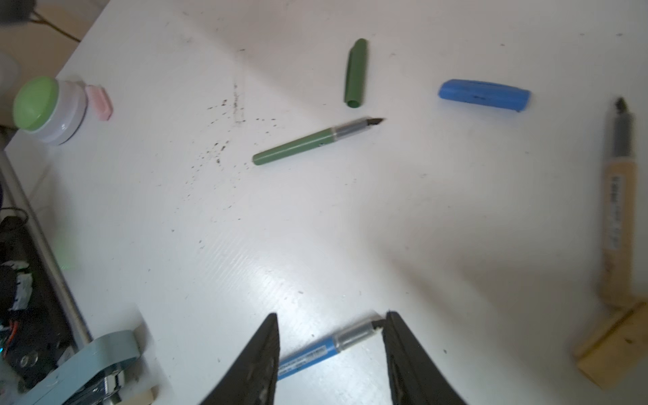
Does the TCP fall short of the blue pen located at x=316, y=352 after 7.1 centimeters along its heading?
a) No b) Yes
a
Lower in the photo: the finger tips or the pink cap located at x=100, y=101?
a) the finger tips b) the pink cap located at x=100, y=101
a
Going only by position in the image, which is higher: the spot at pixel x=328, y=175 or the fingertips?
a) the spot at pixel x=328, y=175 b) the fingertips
a
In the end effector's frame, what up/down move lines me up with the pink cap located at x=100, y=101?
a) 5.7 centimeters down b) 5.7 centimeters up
b
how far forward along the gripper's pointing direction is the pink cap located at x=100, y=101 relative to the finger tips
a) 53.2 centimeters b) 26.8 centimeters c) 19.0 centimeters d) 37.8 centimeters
b
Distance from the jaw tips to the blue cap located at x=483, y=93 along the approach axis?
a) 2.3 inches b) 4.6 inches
b
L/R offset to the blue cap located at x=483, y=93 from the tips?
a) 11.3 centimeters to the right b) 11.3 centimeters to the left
a
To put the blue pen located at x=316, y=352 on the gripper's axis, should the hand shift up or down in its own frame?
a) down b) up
a
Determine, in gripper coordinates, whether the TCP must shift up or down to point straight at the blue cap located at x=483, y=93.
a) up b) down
a
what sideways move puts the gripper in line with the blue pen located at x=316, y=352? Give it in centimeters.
1.0 centimeters to the left
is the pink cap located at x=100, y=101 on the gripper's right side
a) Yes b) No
b
